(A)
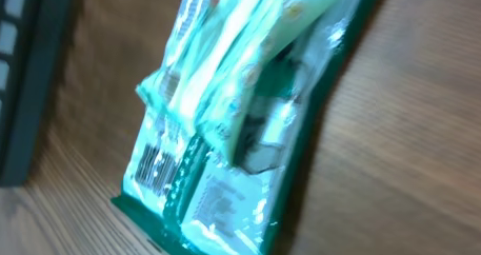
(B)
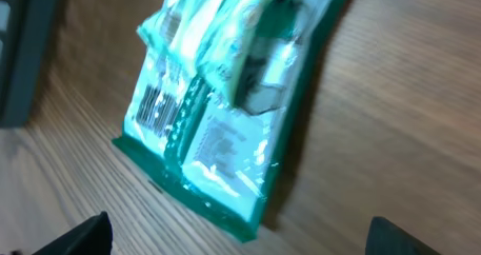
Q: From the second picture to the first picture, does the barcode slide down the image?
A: Yes
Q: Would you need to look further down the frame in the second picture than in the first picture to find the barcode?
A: No
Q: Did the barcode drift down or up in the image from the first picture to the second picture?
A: Up
